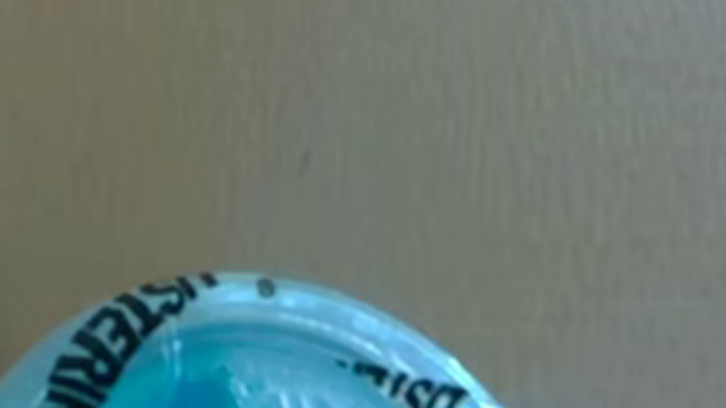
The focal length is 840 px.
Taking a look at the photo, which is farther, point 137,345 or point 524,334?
point 524,334

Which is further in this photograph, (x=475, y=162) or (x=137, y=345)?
(x=475, y=162)

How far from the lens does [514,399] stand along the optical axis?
0.245 m

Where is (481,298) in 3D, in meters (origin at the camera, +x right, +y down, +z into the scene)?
(0.031, 0.026, 0.246)

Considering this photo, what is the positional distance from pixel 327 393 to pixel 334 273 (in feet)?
0.529

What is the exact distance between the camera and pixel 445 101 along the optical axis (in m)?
0.250

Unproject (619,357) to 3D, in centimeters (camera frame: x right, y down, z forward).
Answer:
(6.7, 4.1, 24.8)

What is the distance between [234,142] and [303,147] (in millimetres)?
20

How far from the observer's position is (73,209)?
23.8 centimetres

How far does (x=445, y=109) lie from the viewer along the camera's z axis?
0.820 ft

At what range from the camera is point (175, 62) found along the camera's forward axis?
0.244 m

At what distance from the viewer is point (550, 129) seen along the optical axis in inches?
9.91

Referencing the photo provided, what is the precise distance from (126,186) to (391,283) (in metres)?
0.081

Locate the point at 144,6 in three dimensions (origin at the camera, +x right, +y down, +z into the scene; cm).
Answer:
(-6.6, -6.0, 24.4)

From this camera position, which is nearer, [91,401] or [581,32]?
[91,401]

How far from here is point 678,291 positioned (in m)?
0.251

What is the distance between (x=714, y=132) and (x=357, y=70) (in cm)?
9.9

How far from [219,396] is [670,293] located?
0.197 metres

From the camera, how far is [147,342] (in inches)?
3.03

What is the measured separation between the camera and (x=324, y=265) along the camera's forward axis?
9.59 inches

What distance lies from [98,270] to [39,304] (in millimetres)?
20
